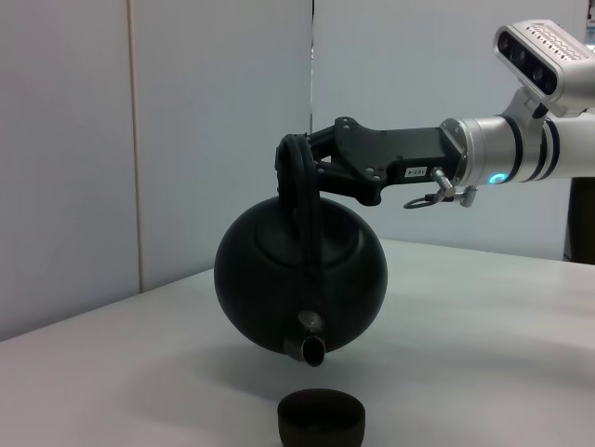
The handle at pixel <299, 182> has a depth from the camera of 362 millimetres.
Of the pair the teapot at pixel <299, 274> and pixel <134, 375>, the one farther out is pixel <134, 375>.
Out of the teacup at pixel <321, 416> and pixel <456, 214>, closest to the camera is the teacup at pixel <321, 416>.
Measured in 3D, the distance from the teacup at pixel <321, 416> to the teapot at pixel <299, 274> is 88 millimetres.
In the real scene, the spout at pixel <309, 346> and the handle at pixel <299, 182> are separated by 103 millimetres, point to point.
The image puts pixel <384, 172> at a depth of 394 millimetres.
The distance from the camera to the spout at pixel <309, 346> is 341 millimetres.
